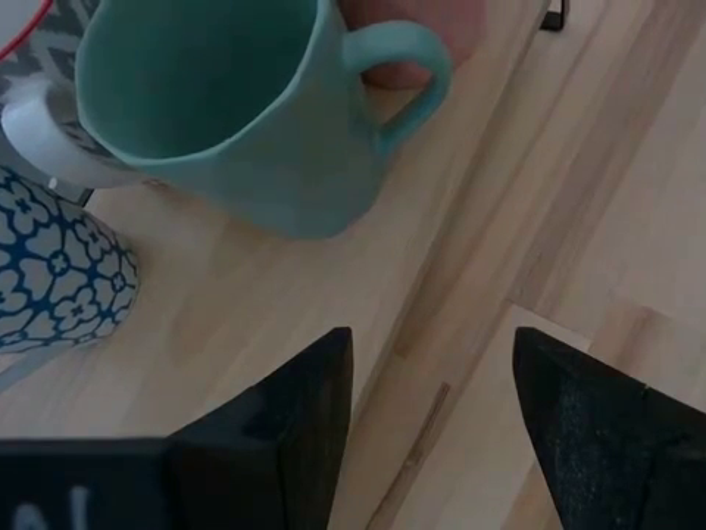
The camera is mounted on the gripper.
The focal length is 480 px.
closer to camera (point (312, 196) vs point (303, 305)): Point (312, 196).
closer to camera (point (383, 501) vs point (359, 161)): Point (359, 161).
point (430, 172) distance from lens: 8.5 in.
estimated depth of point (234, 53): 8.0 in.
